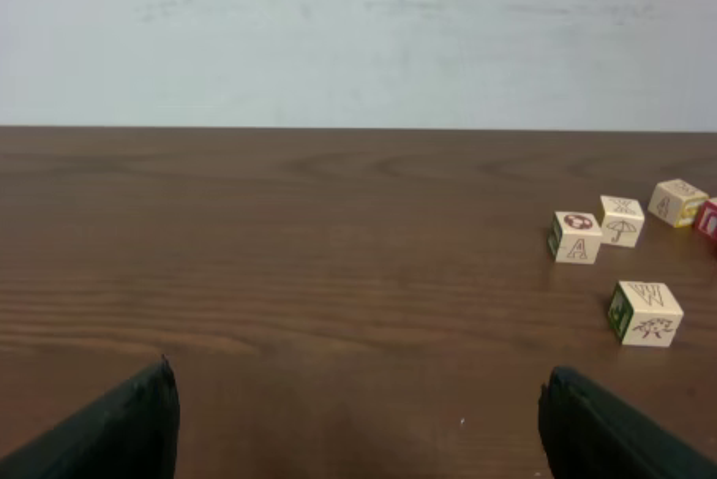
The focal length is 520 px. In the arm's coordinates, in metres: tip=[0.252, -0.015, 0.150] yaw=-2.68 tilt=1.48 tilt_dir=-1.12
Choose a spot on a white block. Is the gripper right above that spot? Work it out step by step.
White block: at (621, 209)
Where the gripper would land: below the image
Offset right in the image ≈ 0.219 m
Offset up in the image ≈ 0.292 m
Image right, in the arm's axes = (cos(yaw), sin(yaw)) = (cos(-2.68), sin(-2.68)) = (-0.895, -0.445)
Image up, in the arm's axes = (-sin(yaw), cos(yaw)) = (0.445, -0.895)
Move = offset right × image right + offset up × image up = 0.219 × (-0.895, -0.445) + 0.292 × (0.445, -0.895) = (-0.066, -0.359) m
Goal = tip + move = (0.252, -0.015) + (-0.066, -0.359) = (0.186, -0.374) m
Length of the move = √((-0.066)² + (-0.359)²) = 0.365 m
Lined up (within 0.02 m)? 0.365 ≥ 0.02, so no
